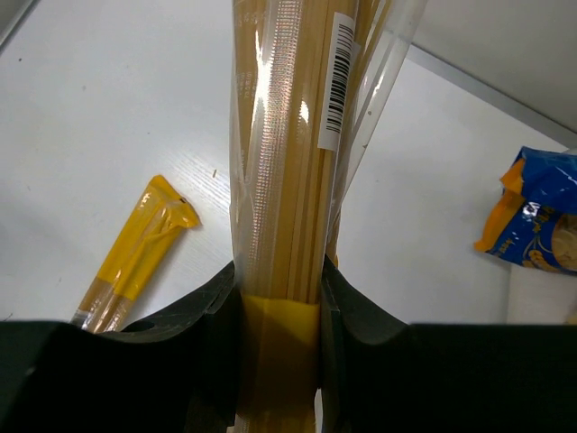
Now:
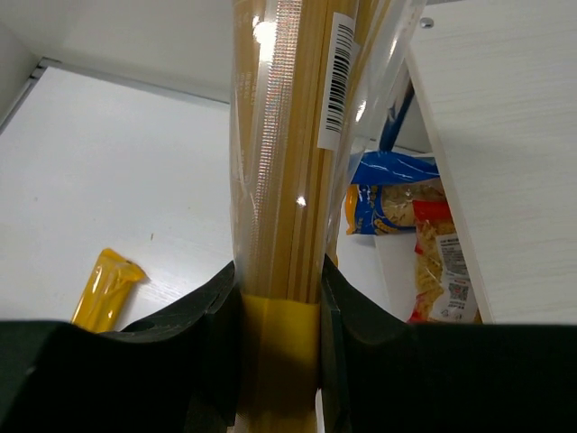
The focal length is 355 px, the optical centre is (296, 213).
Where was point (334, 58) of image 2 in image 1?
moved
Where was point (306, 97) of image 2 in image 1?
moved
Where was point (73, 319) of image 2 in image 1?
[110, 254]
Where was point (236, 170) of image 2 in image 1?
moved
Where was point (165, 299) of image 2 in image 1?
[217, 253]
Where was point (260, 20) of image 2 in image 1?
moved
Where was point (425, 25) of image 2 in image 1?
out of view
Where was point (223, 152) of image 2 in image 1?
hidden
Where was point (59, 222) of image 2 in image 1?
[108, 127]
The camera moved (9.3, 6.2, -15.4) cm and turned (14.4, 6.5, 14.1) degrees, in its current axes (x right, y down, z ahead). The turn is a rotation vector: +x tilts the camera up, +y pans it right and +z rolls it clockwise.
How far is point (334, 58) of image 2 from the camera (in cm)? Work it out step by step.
Same point in image 1: it moved, so can't triangulate
Depth ≈ 10.9 cm
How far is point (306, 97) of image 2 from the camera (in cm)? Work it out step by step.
Same point in image 1: it moved, so can't triangulate
Depth ≈ 10.9 cm
